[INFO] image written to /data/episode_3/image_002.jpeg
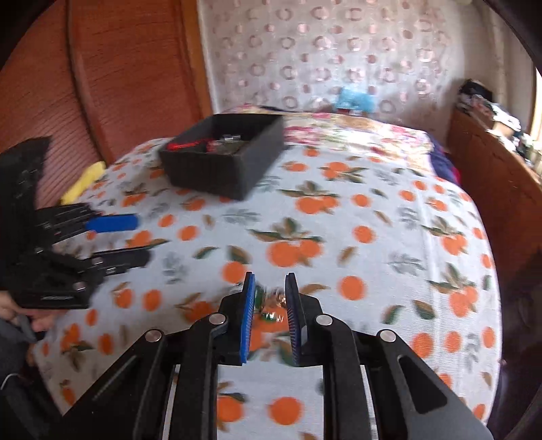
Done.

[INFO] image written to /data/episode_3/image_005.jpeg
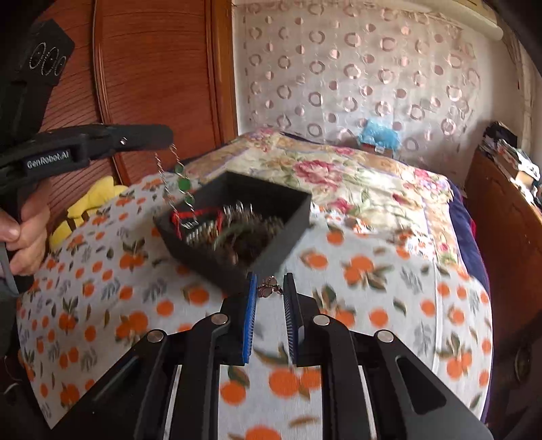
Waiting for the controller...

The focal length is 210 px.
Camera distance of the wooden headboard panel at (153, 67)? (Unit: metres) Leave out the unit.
0.645
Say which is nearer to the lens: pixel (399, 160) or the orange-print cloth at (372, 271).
orange-print cloth at (372, 271)
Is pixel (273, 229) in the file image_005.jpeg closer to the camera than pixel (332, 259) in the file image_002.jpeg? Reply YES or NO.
NO.
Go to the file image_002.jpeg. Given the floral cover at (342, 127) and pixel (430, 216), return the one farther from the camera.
floral cover at (342, 127)
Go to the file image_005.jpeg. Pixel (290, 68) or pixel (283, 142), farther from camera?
pixel (290, 68)
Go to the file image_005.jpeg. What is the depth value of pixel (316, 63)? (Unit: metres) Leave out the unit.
1.405
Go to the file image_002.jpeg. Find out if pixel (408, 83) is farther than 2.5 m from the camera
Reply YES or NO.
NO.
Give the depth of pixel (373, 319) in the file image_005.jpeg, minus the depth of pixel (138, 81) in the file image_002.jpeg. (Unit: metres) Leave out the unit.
-0.527
